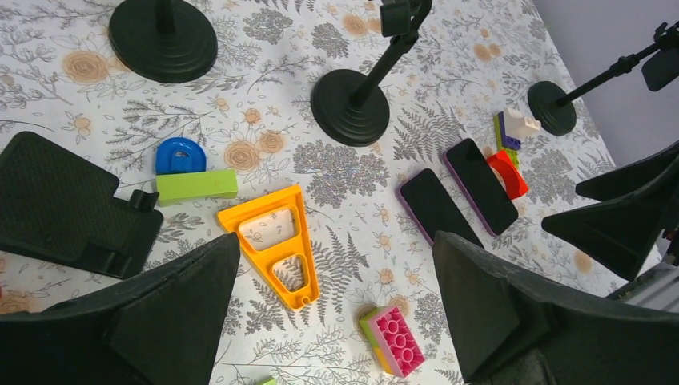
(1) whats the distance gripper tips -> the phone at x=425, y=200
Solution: About 33.5 cm
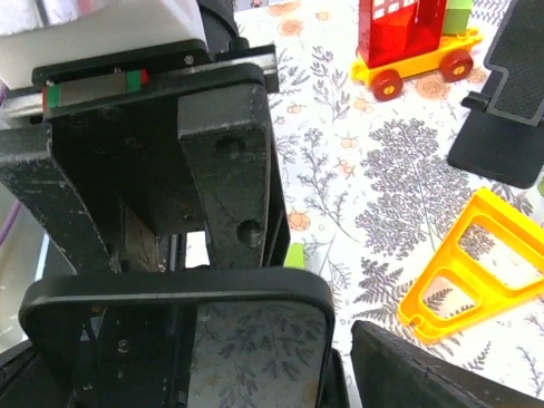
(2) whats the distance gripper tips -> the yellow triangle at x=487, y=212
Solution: About 32.1 cm
